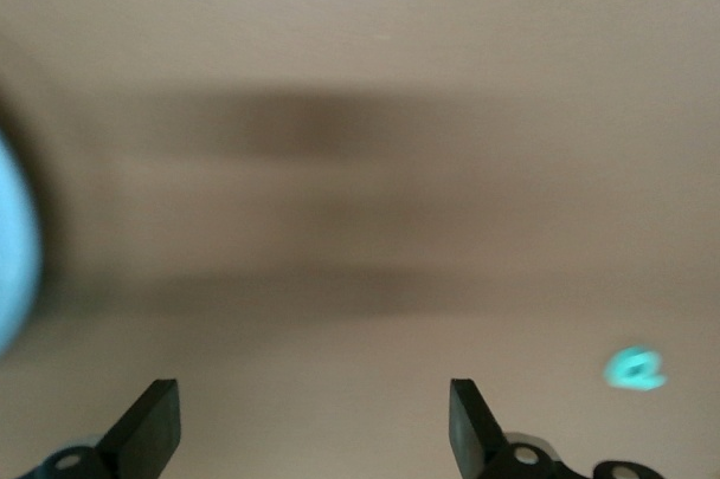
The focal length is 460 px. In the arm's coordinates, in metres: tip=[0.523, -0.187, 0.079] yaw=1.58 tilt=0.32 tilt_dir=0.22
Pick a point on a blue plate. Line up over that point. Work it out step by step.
Blue plate: pixel (0, 221)
Where the gripper would land: (313, 269)
Gap right in the picture ≈ -0.136 m
Gap up in the picture ≈ 0.044 m
Picture right, in the arm's axes = (cos(yaw), sin(yaw)) = (cos(1.58), sin(1.58)) = (-0.009, 1.000)
Picture up, in the arm's axes = (-sin(yaw), cos(yaw)) = (-1.000, -0.009)
Move = gap right · picture right + gap up · picture up = -0.136 · (-0.009, 1.000) + 0.044 · (-1.000, -0.009) = (-0.043, -0.136) m
Target = tip + move = (0.523, -0.187) + (-0.043, -0.136) = (0.480, -0.323) m
Length of the move = √((-0.043)² + (-0.136)²) = 0.143 m
Lined up already (within 0.02 m)? 0.143 ≥ 0.02, so no
